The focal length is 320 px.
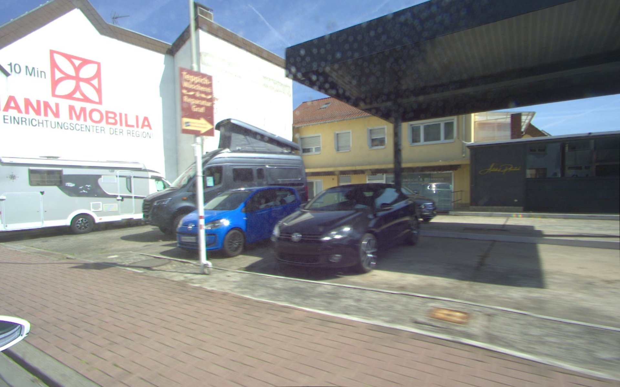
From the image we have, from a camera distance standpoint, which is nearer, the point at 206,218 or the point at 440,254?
the point at 440,254

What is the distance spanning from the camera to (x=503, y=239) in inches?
297

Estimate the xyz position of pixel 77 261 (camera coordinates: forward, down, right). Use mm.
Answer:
(6613, 1235, -4846)

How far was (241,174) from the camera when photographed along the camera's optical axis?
37.9 ft

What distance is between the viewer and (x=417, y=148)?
61.6ft

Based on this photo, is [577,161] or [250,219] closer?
[250,219]

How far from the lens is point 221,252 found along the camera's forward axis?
745 cm

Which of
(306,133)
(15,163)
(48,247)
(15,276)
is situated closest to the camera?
(15,276)

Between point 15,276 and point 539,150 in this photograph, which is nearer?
point 15,276

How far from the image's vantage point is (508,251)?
651cm

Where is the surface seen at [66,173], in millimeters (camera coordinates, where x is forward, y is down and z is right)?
(12250, -985, -9414)

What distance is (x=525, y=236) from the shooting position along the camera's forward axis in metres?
7.38

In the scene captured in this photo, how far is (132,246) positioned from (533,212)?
48.4ft

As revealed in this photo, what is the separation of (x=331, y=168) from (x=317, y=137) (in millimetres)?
2935

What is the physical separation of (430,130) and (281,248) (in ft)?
53.0

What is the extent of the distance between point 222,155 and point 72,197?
6476mm

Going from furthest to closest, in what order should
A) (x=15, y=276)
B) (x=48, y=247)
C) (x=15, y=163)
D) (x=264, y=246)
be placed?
(x=15, y=163) > (x=48, y=247) > (x=15, y=276) > (x=264, y=246)

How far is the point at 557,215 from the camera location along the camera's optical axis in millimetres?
12011

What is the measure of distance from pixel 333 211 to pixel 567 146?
45.9 ft

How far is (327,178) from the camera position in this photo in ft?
73.4

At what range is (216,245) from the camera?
23.7 feet

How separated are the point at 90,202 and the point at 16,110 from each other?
5.04 meters

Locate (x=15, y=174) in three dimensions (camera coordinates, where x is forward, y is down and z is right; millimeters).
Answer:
(11076, -828, -10284)
